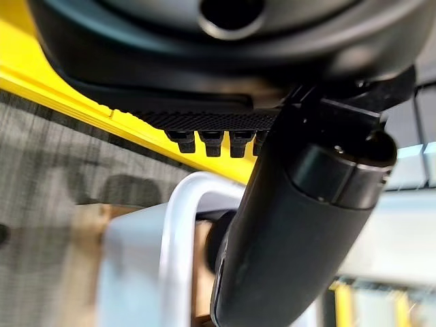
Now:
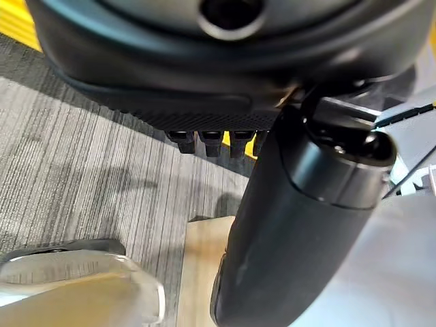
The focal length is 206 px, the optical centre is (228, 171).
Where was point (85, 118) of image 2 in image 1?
out of view
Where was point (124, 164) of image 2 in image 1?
out of view
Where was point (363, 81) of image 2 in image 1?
on the gripper
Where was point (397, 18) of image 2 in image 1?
on the gripper
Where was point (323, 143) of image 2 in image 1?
on the gripper
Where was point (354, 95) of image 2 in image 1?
on the gripper
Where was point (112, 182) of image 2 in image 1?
out of view
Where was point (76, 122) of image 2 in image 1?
out of view
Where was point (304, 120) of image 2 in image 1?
on the gripper
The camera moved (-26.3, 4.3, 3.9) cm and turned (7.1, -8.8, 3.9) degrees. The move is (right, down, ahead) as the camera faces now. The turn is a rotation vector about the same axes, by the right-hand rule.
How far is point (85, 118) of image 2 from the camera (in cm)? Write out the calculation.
In image 1: out of view, so can't triangulate
Depth ≈ 54.3 cm
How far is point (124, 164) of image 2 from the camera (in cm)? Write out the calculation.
In image 1: out of view, so can't triangulate
Depth ≈ 57.0 cm
